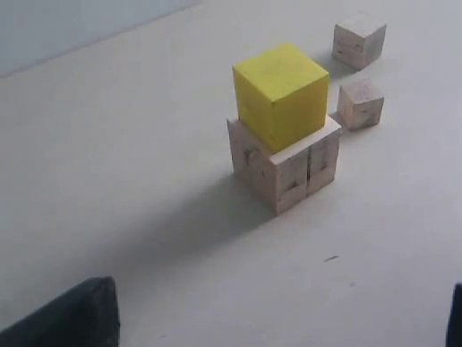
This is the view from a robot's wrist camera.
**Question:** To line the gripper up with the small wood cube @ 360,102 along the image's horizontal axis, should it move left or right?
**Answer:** Right.

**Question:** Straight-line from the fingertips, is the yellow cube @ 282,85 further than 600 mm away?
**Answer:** No.

